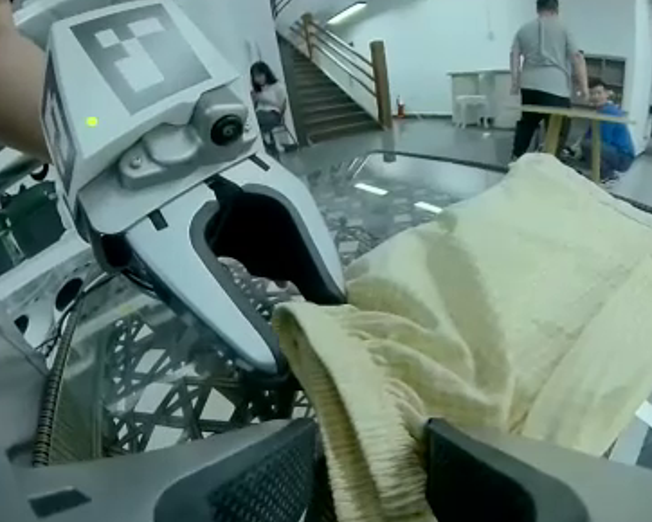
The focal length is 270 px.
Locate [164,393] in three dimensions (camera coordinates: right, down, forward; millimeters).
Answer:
(-118, 91, 172)

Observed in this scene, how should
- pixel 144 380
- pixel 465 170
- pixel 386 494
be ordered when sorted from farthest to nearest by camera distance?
pixel 465 170 → pixel 144 380 → pixel 386 494

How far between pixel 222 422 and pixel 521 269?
21.3cm

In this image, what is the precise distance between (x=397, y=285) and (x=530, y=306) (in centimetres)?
8.1

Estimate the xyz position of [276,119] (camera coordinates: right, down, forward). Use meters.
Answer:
(-0.564, -1.545, 2.882)

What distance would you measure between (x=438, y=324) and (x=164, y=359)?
209 mm

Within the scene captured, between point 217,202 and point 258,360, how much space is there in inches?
3.22

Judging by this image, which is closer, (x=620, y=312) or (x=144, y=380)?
(x=620, y=312)

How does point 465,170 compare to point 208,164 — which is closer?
point 208,164

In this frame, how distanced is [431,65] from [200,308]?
5052 millimetres

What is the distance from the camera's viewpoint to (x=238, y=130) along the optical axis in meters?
0.137

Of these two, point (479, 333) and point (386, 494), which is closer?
point (386, 494)

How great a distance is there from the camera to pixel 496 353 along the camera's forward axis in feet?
0.365

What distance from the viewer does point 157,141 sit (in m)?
0.117

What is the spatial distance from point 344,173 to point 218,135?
0.420 m

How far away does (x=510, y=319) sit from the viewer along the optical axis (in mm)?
124

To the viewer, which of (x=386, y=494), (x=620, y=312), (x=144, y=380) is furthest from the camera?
(x=144, y=380)

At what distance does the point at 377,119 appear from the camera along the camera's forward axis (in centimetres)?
391.7

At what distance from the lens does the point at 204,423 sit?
0.146 meters

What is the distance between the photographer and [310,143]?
3627mm

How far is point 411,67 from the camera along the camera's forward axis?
4011 mm

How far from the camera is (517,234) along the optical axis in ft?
0.609

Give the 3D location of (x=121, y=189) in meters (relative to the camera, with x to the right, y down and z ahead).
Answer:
(-0.094, -0.034, 0.113)
